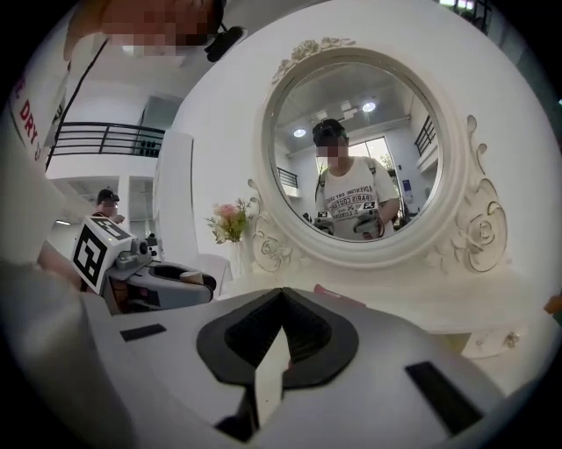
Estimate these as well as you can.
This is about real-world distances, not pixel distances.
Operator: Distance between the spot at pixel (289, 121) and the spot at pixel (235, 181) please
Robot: Estimated: 0.303 m.
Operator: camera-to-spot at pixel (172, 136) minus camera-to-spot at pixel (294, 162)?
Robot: The spot at pixel (172, 136) is 0.427 m farther back.
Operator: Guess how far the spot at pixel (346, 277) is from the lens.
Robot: It's 0.273 m away.
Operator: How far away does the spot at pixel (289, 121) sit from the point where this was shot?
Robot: I'd estimate 0.365 m.
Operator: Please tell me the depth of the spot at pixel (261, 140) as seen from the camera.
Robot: It's roughly 0.383 m from the lens.
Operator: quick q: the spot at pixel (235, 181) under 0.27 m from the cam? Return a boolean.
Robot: False
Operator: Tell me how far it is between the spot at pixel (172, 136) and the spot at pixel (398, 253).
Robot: About 1.500 m apart.
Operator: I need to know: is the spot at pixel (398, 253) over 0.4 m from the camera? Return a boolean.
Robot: False
